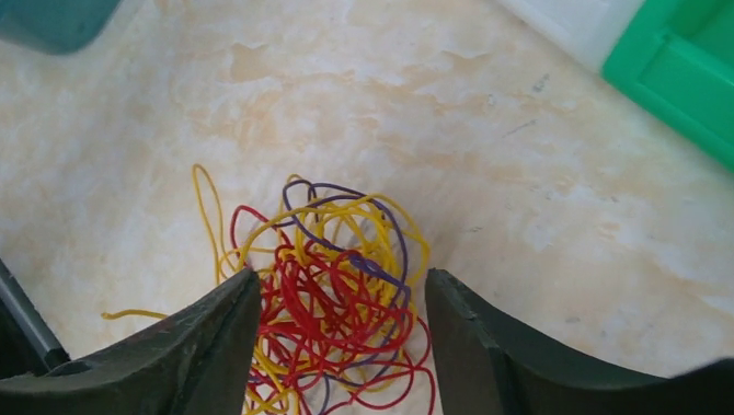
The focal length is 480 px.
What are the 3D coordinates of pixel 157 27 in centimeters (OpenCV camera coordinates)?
(-16.3, -14.0, 36.4)

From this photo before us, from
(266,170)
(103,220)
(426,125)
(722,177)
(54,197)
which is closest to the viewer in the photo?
(722,177)

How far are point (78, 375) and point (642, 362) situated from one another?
211 millimetres

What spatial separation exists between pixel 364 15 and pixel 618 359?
23.1 cm

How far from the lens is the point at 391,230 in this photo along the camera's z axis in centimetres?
25.6

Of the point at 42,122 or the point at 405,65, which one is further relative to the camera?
the point at 42,122

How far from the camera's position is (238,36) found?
0.329 m

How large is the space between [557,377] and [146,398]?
0.058m

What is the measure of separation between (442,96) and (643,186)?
0.108 m

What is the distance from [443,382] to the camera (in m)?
0.122

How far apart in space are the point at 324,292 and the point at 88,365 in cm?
16.5

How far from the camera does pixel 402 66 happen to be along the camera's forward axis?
27.4 cm

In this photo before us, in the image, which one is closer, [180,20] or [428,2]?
[428,2]

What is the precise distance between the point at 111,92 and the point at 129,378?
36.7 centimetres

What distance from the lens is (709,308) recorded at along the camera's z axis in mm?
196

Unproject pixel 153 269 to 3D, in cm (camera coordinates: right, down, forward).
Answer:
(-14.4, 4.2, 31.5)

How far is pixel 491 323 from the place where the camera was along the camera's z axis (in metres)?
0.097

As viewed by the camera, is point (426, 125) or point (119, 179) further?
point (119, 179)

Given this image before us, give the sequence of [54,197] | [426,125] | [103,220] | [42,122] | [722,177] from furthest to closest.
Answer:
[42,122] > [54,197] > [103,220] > [426,125] > [722,177]

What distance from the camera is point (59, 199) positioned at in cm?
36.8

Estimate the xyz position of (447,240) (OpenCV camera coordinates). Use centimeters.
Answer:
(4.1, 1.7, 24.3)

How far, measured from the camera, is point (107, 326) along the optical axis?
0.321 metres

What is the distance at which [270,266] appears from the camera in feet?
0.919
